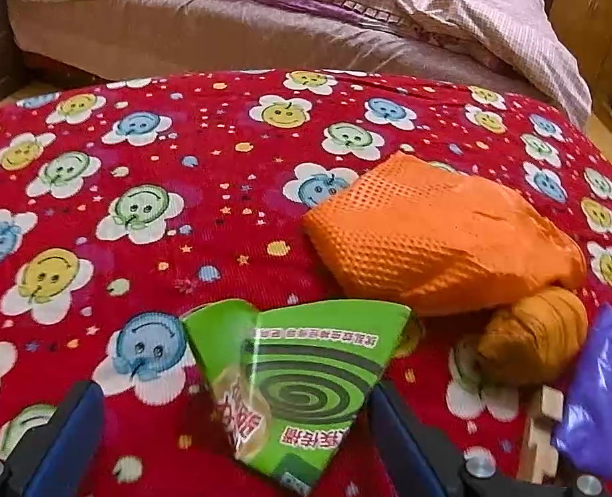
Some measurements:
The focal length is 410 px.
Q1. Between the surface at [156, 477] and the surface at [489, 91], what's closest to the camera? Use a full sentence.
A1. From the camera's viewpoint, the closer of the surface at [156, 477] and the surface at [489, 91] is the surface at [156, 477].

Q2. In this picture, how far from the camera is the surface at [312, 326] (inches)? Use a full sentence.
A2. Looking through the camera, the surface at [312, 326] is about 4.9 inches away.

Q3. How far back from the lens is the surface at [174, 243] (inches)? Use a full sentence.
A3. In camera coordinates, the surface at [174, 243] has a depth of 6.5 inches.

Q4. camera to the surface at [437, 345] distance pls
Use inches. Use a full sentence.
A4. In camera coordinates, the surface at [437, 345] has a depth of 5.8 inches.

